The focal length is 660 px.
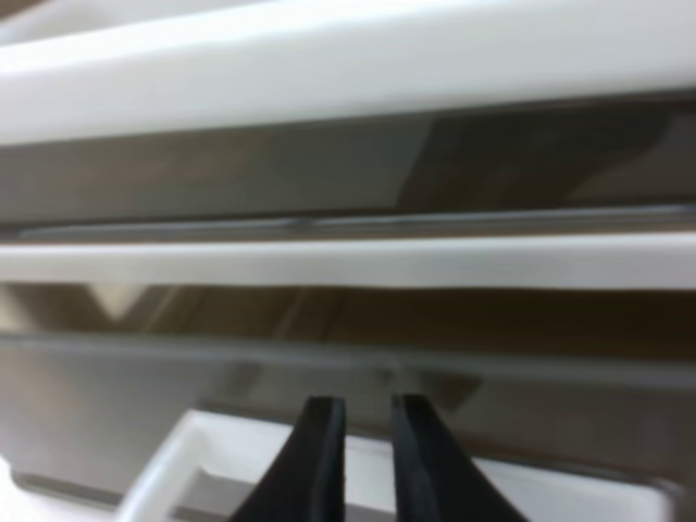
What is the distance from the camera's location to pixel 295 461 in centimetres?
9.3

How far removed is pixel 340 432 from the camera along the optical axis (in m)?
0.105

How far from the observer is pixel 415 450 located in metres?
0.095

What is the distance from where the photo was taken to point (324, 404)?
0.112 m

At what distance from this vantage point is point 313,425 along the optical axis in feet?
0.338

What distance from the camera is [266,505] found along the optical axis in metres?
0.083

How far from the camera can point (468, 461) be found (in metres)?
0.092

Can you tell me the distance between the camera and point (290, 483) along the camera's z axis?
0.087m

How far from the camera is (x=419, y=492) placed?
0.087 metres
